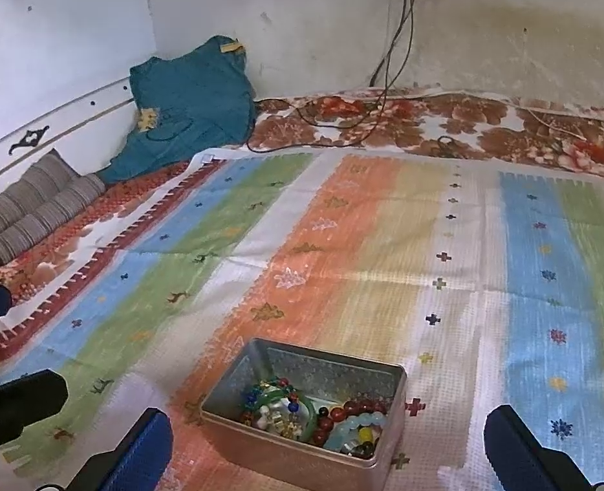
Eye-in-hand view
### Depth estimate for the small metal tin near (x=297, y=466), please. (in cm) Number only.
25.4

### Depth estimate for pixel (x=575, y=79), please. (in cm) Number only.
80.9

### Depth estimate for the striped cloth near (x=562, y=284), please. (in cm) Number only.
42.0

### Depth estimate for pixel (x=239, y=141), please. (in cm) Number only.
102.7

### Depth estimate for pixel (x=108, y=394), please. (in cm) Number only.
37.9

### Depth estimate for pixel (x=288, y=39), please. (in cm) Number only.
112.8

